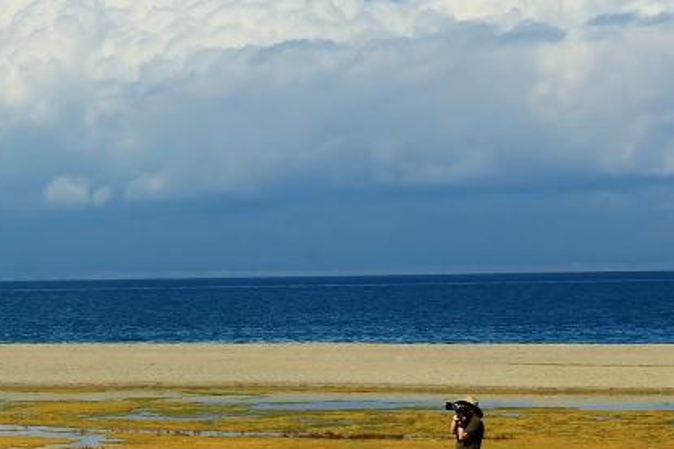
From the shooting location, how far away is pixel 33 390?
75846 millimetres

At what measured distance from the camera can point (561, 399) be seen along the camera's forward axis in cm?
6927

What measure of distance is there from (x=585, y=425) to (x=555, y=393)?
1618 cm

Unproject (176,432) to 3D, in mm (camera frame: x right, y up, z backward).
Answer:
(-5756, -7505, -54385)

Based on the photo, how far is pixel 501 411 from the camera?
63.2 m

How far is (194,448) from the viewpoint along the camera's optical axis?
1893 inches

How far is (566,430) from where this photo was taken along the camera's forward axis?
181 feet

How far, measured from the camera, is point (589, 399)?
69462 millimetres

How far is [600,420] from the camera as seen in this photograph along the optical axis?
59006 millimetres

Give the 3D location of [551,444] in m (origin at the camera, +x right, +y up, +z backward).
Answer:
(6.94, -7.19, -50.06)

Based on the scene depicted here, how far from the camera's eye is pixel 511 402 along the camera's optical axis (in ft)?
221

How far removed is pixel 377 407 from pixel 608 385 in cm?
1820

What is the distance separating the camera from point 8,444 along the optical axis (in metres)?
49.3

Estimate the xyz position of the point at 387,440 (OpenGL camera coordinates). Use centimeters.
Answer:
(168, -727, -5132)
